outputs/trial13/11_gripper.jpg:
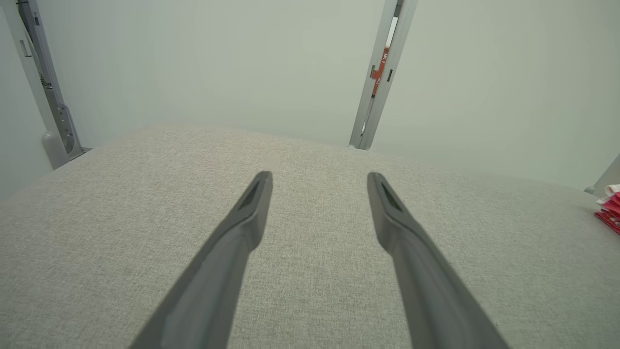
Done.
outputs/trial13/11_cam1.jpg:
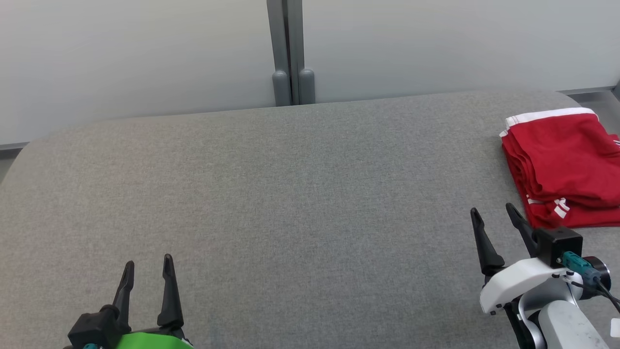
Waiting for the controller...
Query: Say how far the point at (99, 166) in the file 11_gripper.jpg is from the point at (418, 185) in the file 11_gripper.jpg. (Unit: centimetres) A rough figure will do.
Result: 47 centimetres
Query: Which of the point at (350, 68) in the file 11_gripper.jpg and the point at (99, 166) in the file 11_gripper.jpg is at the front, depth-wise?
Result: the point at (99, 166) in the file 11_gripper.jpg
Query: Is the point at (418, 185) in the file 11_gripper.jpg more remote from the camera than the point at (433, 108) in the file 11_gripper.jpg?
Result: no
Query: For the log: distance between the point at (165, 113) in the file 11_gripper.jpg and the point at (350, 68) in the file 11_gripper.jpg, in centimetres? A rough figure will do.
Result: 62 centimetres
